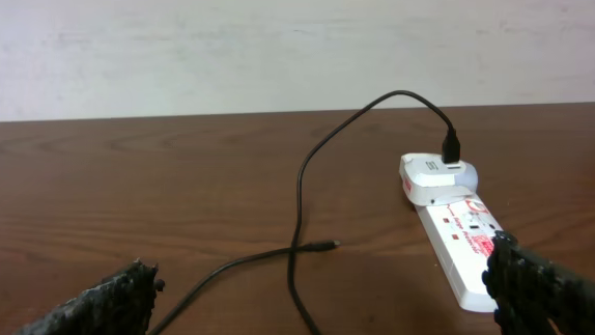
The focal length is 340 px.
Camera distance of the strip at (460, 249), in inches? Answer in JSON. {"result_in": 11.1}
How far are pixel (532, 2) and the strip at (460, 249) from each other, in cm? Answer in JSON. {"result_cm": 45.0}
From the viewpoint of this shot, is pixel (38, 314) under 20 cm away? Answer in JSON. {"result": false}
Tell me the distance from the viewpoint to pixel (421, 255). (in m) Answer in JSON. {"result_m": 0.308}
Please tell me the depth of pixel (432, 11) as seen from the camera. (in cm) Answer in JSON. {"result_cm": 51.3}
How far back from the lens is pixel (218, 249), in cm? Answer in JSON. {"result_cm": 33.1}
